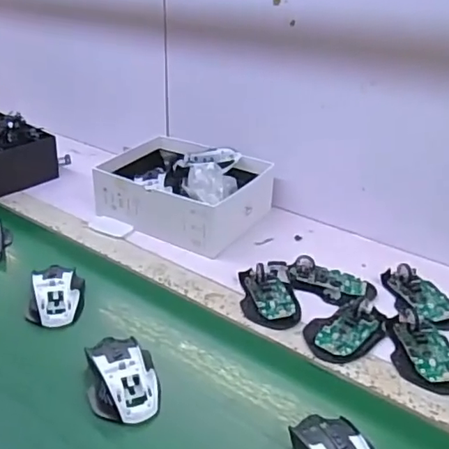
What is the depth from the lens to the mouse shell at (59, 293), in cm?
71.4
